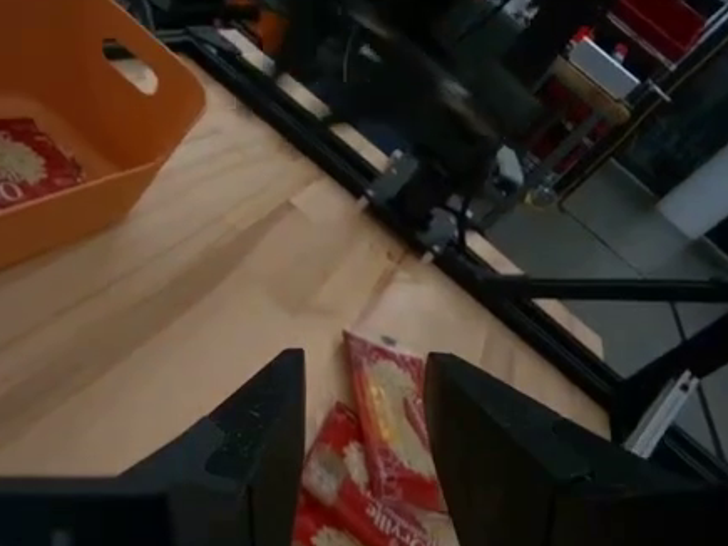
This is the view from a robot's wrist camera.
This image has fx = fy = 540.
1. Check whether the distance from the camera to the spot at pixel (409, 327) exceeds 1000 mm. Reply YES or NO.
NO
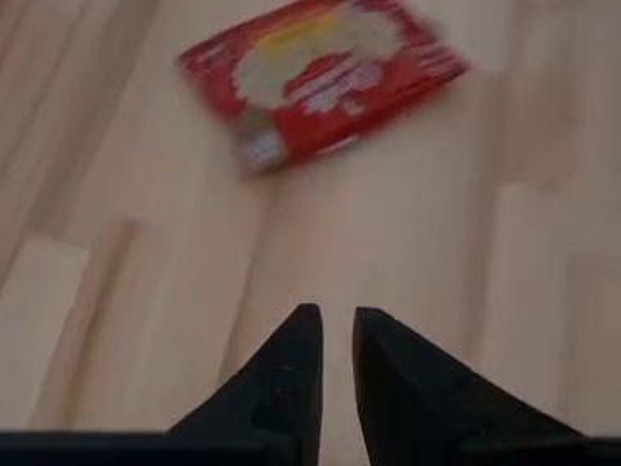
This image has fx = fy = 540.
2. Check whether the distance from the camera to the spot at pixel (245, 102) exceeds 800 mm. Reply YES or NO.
NO
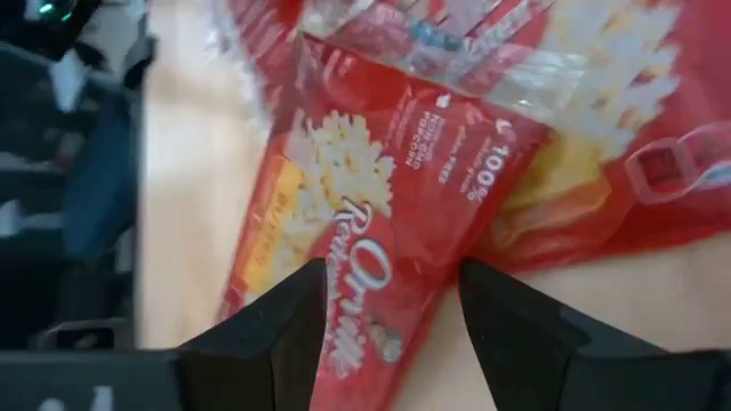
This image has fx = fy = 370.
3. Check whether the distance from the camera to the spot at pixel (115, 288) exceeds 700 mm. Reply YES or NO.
NO
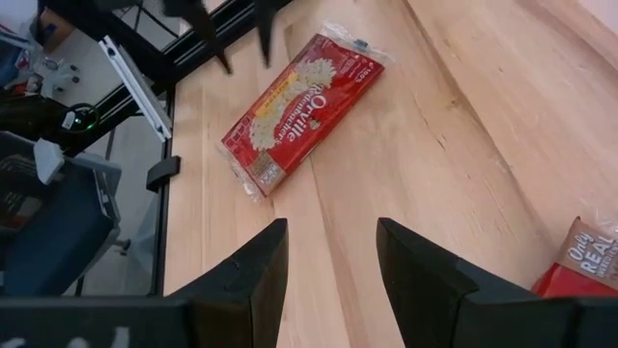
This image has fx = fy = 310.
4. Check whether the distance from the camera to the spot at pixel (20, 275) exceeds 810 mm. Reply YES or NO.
YES
